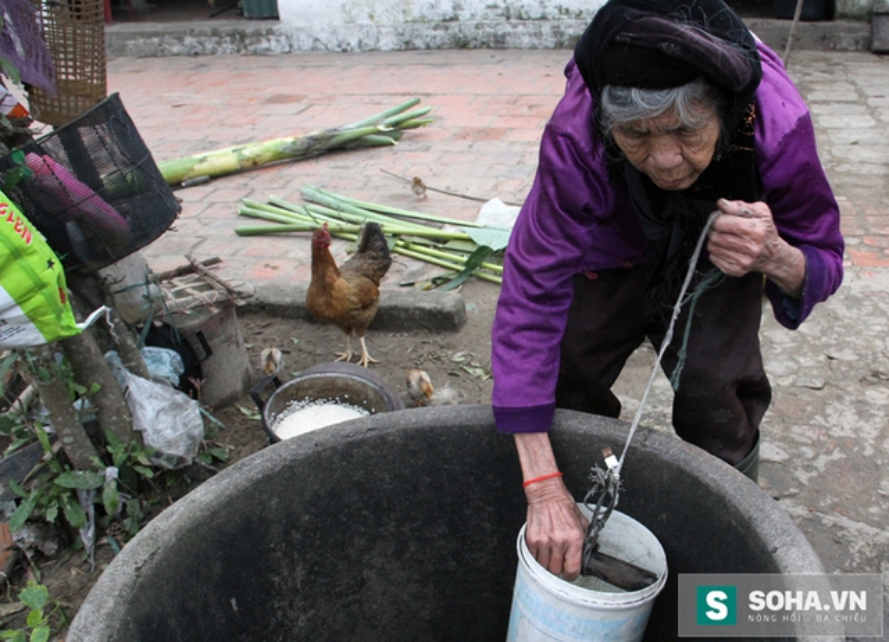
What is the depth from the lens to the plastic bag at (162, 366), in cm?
290.6
